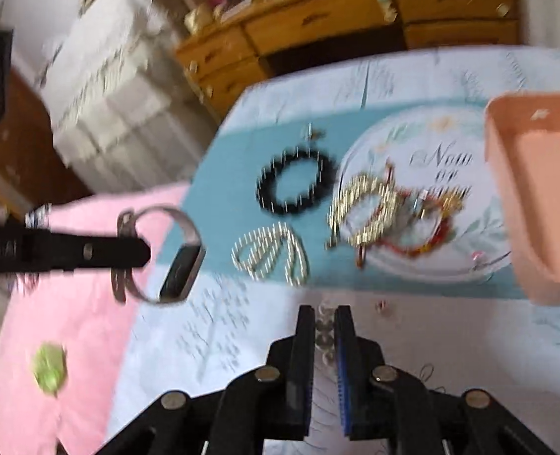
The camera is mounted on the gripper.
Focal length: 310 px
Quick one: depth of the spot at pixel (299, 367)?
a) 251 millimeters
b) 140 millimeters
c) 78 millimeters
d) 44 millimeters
c
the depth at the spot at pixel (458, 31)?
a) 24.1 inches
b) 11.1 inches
a
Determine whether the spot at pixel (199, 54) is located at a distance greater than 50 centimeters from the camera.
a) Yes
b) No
a
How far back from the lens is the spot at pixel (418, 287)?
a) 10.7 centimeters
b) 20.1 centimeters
b
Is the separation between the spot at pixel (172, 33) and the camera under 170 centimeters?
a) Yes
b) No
a
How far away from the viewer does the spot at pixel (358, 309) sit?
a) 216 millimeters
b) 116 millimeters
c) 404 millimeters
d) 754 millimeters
a
